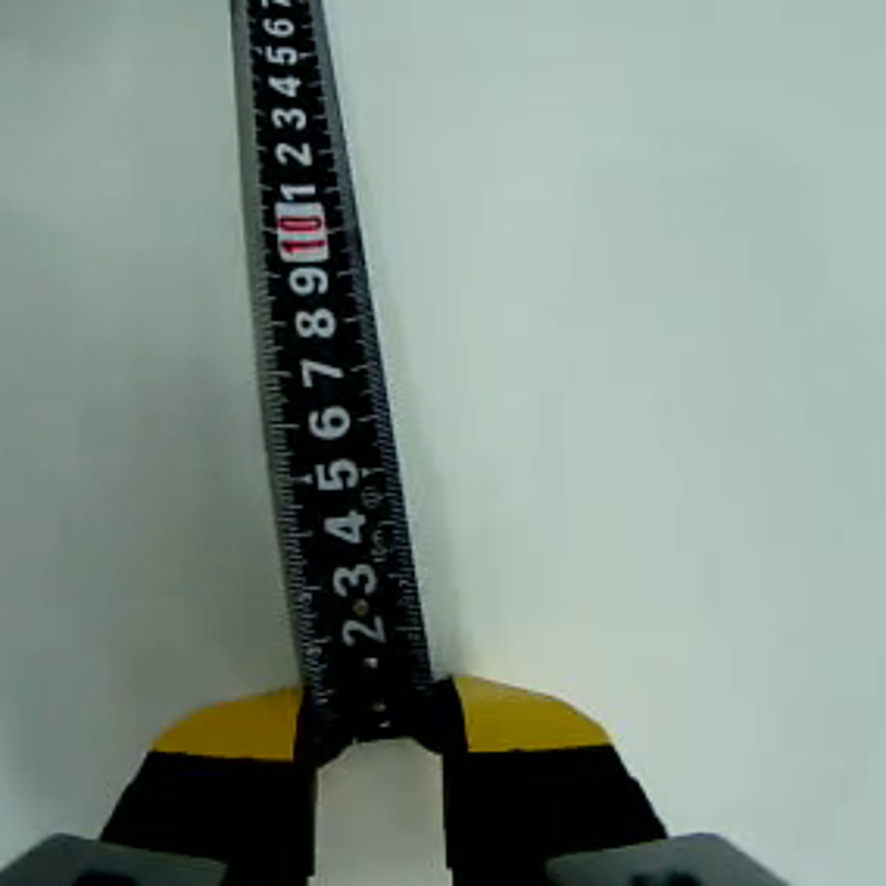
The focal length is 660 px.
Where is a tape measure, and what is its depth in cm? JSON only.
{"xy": [332, 453], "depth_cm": 12.0}
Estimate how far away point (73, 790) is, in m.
0.124
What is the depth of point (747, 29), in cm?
15.2
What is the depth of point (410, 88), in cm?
15.2
